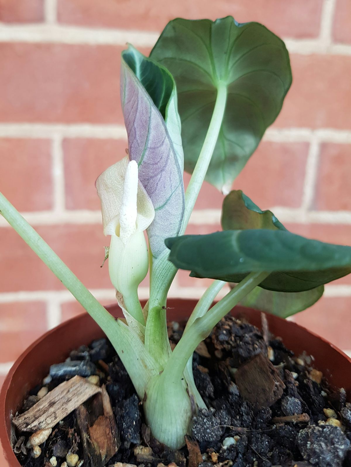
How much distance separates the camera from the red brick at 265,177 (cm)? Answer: The red brick at 265,177 appears at a camera distance of 45.4 centimeters.
